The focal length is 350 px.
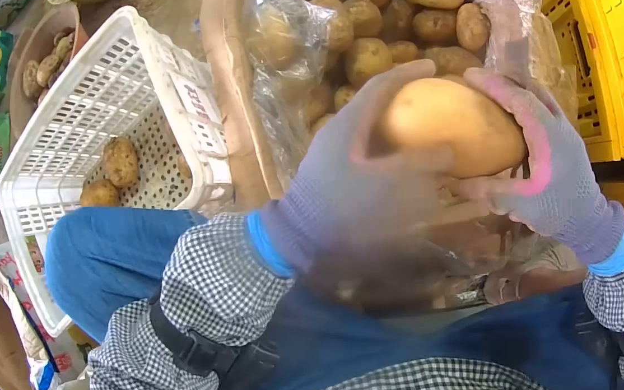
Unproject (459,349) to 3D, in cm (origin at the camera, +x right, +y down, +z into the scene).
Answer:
(16.4, 18.4, 34.8)

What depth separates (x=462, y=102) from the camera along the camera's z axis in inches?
7.90

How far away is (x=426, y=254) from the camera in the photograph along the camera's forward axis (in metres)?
0.375

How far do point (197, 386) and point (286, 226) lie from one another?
15.5 cm

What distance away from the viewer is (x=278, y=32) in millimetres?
435

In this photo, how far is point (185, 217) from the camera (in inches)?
13.57

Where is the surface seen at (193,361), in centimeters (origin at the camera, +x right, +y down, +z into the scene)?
(-9.9, 12.5, 23.4)

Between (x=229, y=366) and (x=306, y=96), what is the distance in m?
0.350

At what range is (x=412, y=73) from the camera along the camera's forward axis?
0.717 feet

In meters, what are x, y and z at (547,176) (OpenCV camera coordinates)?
(0.158, -0.013, 0.193)

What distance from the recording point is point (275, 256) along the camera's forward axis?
0.226 metres

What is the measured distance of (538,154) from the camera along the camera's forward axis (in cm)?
19.4

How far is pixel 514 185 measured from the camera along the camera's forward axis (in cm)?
20.7

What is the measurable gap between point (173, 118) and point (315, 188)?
281 millimetres

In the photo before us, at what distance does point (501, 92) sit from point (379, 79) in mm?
84

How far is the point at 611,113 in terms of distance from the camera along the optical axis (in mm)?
369
